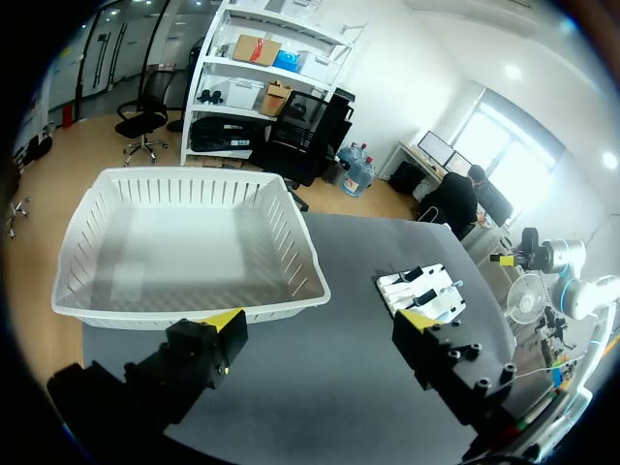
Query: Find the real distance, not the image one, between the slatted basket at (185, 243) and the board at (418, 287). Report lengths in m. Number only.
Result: 0.470
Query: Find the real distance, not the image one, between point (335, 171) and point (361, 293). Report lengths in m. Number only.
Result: 2.015
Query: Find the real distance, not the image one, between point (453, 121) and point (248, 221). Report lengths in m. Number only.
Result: 3.583
